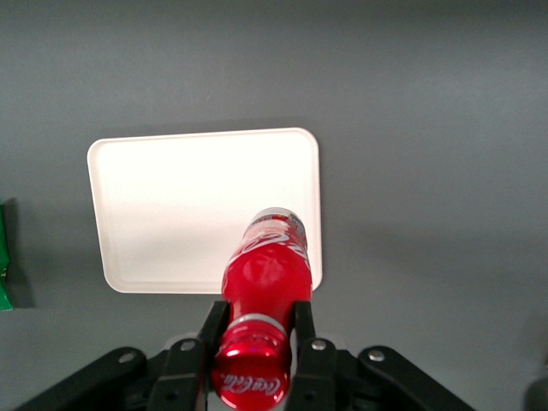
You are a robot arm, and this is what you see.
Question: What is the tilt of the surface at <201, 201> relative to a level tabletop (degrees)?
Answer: About 0 deg

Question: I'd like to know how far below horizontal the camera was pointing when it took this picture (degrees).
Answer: About 79 deg

